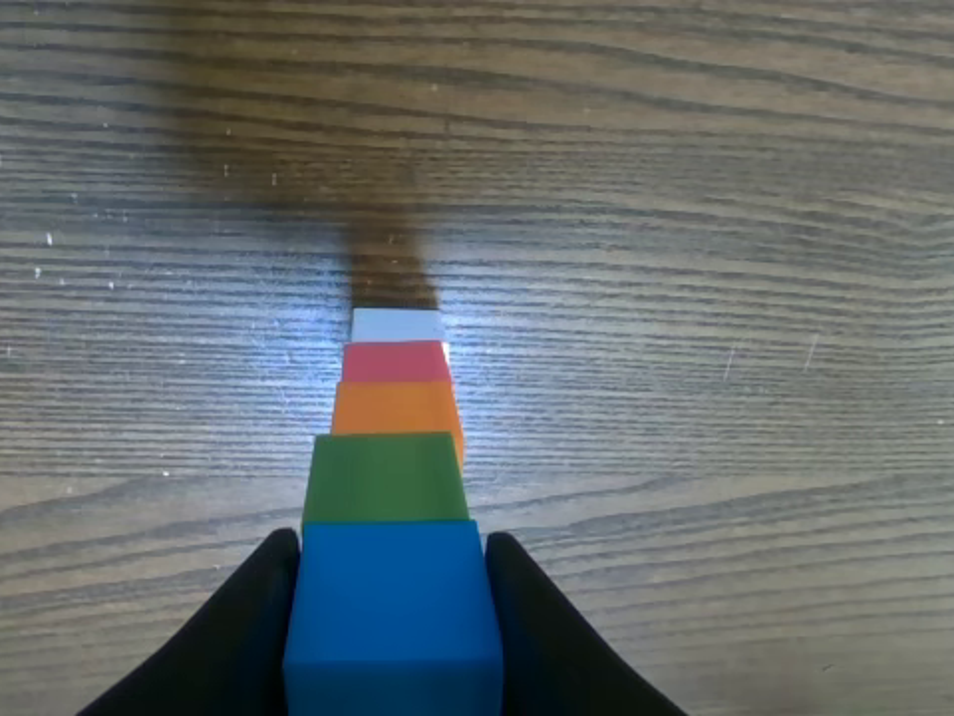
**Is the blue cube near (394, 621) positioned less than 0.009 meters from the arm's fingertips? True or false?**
false

